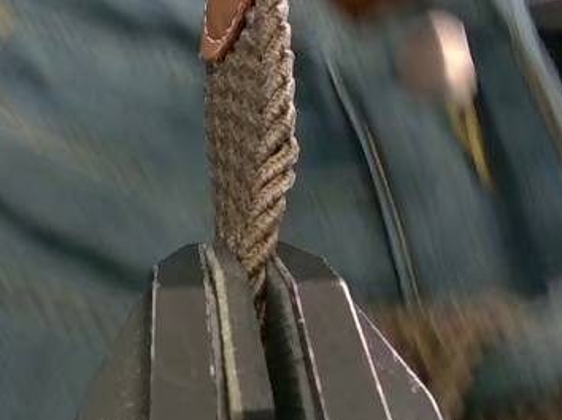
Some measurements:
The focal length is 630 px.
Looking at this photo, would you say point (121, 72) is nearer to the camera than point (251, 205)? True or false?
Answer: False
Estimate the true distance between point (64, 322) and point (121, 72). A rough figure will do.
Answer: Approximately 8 centimeters
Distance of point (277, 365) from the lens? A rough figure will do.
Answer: Approximately 7 centimeters
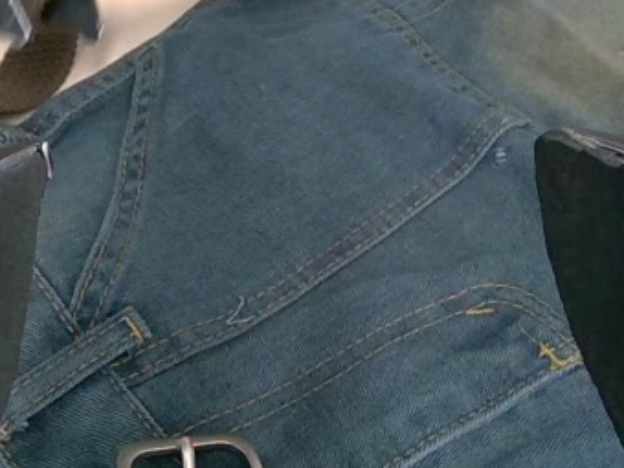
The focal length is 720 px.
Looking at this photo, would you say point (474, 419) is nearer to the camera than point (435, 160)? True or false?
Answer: True
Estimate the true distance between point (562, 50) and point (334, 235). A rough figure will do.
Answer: Approximately 14 centimeters
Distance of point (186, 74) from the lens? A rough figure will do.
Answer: Approximately 31 centimeters
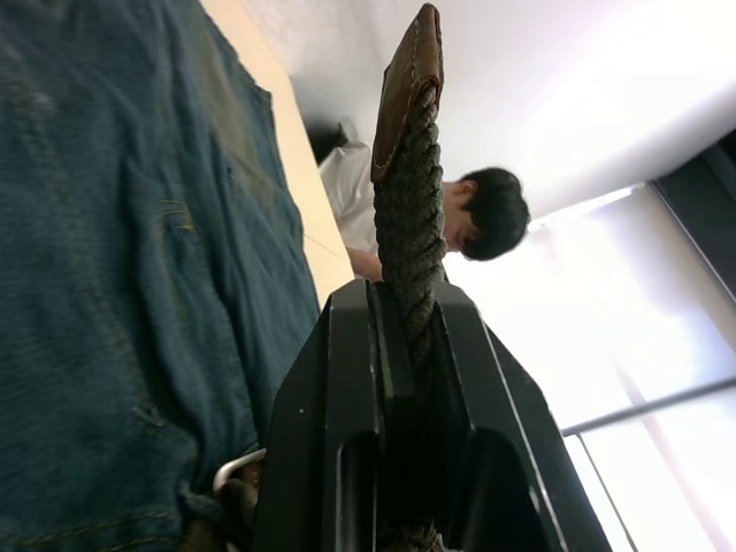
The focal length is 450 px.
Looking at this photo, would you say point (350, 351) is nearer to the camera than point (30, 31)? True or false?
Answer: True
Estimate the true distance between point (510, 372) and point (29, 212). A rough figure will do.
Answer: Approximately 16 centimeters
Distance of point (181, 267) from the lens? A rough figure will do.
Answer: Approximately 23 centimeters
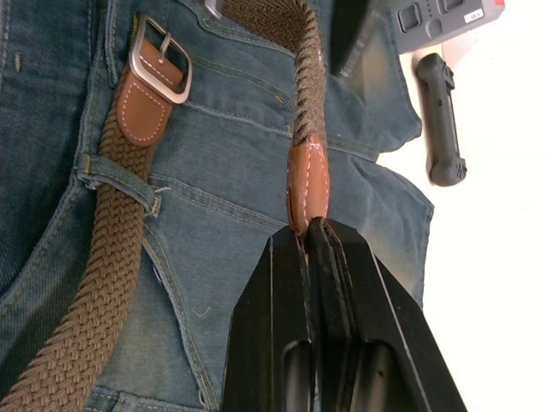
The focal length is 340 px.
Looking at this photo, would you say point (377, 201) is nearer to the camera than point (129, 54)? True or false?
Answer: False
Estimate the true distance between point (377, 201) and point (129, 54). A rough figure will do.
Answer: Approximately 25 centimeters
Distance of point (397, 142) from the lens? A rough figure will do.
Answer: Approximately 38 centimeters
